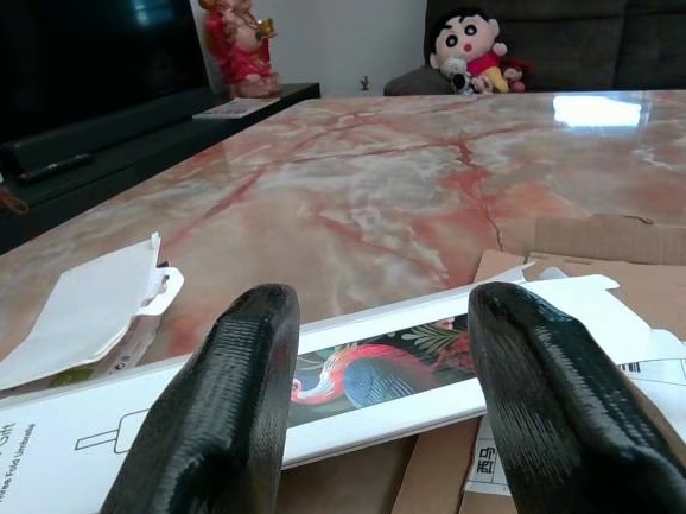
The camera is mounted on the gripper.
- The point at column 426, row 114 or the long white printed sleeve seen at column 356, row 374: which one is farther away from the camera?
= point at column 426, row 114
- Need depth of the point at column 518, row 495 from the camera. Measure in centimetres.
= 7.9
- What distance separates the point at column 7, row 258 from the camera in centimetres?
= 43.0
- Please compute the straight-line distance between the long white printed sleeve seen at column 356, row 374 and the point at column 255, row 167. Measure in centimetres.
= 43.1
